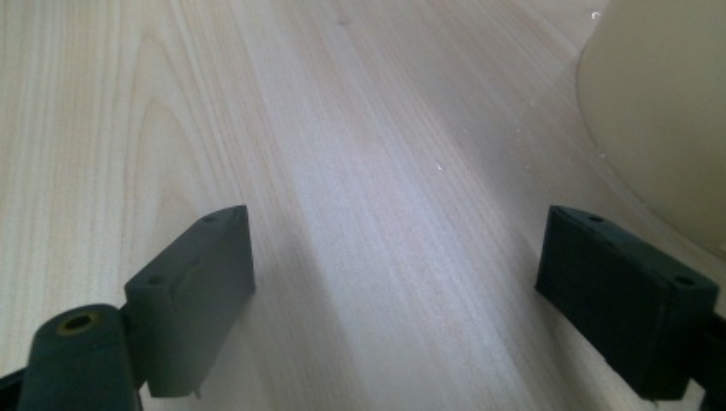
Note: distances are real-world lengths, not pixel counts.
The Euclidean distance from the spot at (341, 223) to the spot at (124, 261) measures 6.3cm.
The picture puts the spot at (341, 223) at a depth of 11.1cm.
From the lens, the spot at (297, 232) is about 11.0cm away.
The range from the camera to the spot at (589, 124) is 12.8cm.
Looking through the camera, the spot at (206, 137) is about 12.7cm away.
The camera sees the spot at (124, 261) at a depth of 10.6cm.
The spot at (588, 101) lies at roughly 12.9cm from the camera.
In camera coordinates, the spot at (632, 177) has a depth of 11.4cm.
